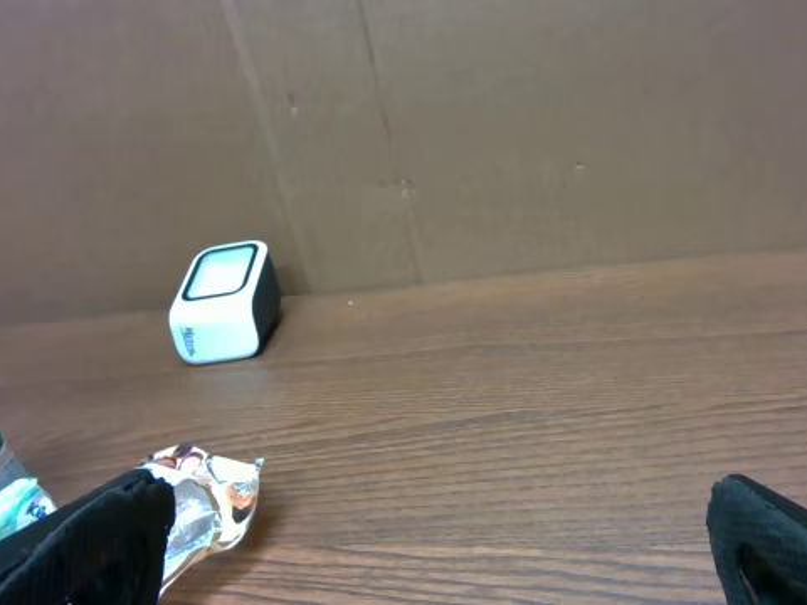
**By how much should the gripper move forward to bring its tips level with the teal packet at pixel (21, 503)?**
Still 177 millimetres.

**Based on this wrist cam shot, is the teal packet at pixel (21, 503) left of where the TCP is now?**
yes

